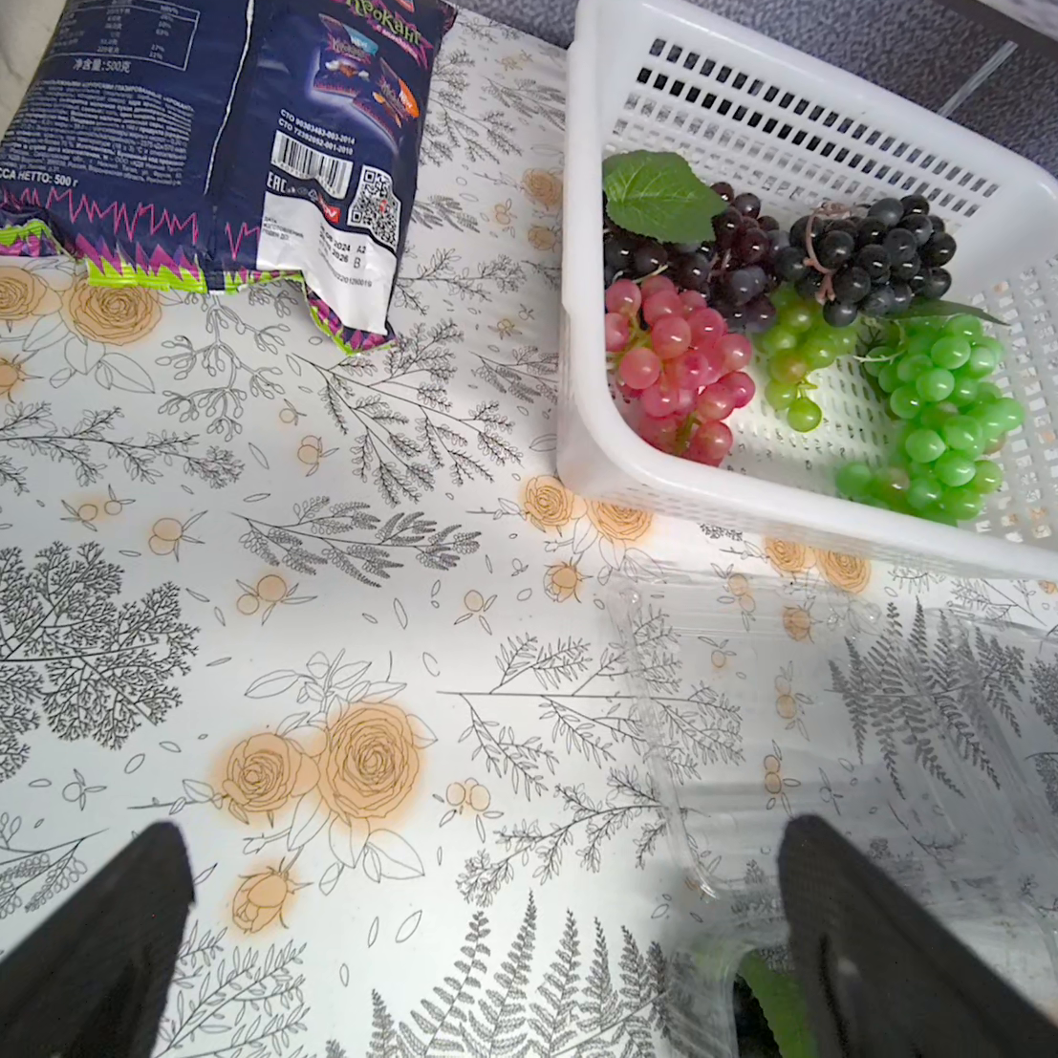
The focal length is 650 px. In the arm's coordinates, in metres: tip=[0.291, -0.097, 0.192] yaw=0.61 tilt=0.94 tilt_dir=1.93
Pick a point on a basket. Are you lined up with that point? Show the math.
Basket: pixel (686, 84)
Where the gripper would land, going straight down: (323, 814)
Error right in the image ≈ 0.153 m
Error up in the image ≈ 0.341 m
Image right, in the arm's axes = (cos(yaw), sin(yaw)) = (cos(0.61), sin(0.61)) = (0.820, 0.573)
Image up, in the arm's axes = (-sin(yaw), cos(yaw)) = (-0.573, 0.820)
Move = error right × image right + error up × image up = 0.153 × (0.820, 0.573) + 0.341 × (-0.573, 0.820) = (-0.070, 0.367) m
New position = tip + move = (0.291, -0.097) + (-0.070, 0.367) = (0.221, 0.270) m
Distance to move = √((-0.070)² + 0.367²) = 0.374 m
Lined up (within 0.02 m)? 0.374 ≥ 0.02, so no
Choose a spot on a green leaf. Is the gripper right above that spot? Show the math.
Green leaf: pixel (660, 204)
Where the gripper would land, going straight down: (323, 814)
Error right in the image ≈ 0.142 m
Error up in the image ≈ 0.275 m
Image right, in the arm's axes = (cos(yaw), sin(yaw)) = (cos(0.61), sin(0.61)) = (0.820, 0.573)
Image up, in the arm's axes = (-sin(yaw), cos(yaw)) = (-0.573, 0.820)
Move = error right × image right + error up × image up = 0.142 × (0.820, 0.573) + 0.275 × (-0.573, 0.820) = (-0.041, 0.307) m
New position = tip + move = (0.291, -0.097) + (-0.041, 0.307) = (0.250, 0.210) m
Distance to move = √((-0.041)² + 0.307²) = 0.310 m
Lined up (within 0.02 m)? 0.310 ≥ 0.02, so no
